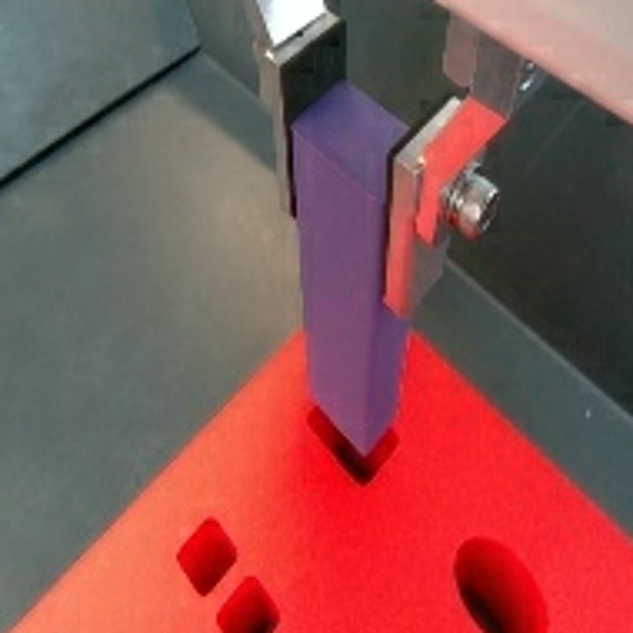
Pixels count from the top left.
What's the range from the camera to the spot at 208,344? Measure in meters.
That's 0.307 meters.
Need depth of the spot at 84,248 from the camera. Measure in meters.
I'd say 0.348 meters.
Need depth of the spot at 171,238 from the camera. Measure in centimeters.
Close to 34.8 centimeters.
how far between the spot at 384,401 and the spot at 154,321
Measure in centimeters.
Somewhere around 18.1 centimeters.
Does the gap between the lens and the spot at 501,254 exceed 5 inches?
yes
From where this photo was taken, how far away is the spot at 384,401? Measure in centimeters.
Roughly 18.5 centimeters.
